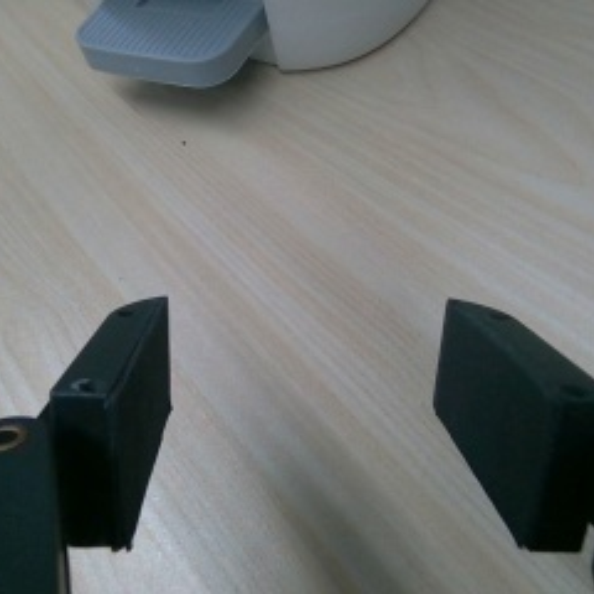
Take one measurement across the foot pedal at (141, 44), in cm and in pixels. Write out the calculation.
Physical size: about 6.5 cm
Edges: (80, 44), (256, 44)
Apparent size = 256 - 80 = 176 px
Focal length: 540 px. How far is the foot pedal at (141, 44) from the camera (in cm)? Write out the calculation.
Distance = focal length * physical size / apparent size = 540 * 6.5 / 176 = 19.9 cm
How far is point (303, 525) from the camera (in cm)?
13.2
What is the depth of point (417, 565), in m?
0.123
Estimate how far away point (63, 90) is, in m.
0.234
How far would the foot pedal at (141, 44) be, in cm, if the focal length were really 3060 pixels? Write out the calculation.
Distance = focal length * physical size / apparent size = 3060 * 6.5 / 176 = 113.0 cm
